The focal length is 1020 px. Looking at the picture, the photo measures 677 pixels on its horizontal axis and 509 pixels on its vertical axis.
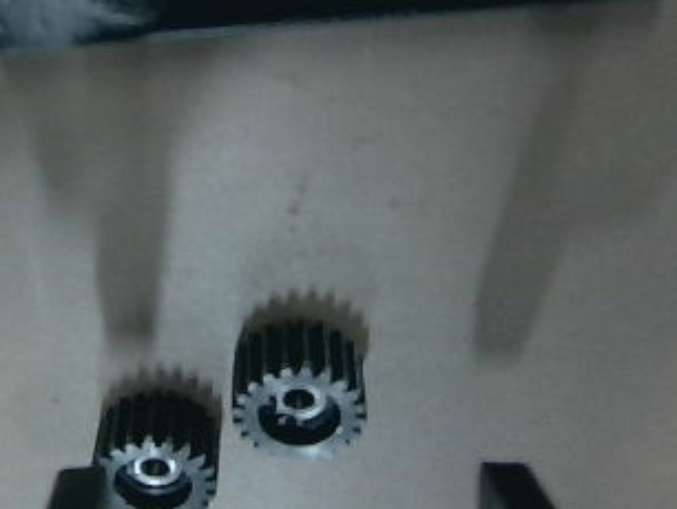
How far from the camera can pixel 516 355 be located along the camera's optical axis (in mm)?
174

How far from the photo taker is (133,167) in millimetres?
147

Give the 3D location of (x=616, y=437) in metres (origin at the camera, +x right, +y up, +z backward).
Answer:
(0.047, -0.031, -0.187)

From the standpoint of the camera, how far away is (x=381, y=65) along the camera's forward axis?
0.140 meters

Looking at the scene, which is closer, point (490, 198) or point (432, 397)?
point (490, 198)

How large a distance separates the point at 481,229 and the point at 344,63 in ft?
0.116

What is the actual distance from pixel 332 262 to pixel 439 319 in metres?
0.021

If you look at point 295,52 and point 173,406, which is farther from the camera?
point 173,406

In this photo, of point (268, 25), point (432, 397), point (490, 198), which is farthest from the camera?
point (432, 397)

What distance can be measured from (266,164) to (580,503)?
0.092 meters

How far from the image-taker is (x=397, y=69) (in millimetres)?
141

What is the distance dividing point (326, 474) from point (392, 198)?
6.1 cm

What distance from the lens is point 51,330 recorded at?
0.166 meters

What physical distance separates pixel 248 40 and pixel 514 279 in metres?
0.058

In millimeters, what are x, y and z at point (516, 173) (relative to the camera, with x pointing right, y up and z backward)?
(26, 12, -152)

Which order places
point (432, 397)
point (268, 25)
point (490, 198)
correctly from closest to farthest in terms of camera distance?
point (268, 25) < point (490, 198) < point (432, 397)

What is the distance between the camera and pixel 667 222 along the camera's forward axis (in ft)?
0.522

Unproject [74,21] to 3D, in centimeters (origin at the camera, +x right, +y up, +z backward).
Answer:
(-3.3, 2.9, -12.2)

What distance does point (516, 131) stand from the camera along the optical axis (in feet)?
0.485

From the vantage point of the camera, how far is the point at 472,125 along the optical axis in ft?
0.481

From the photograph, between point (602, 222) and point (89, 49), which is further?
point (602, 222)

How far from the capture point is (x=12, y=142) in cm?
14.4

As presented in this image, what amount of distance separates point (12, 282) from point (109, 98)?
1.49 inches
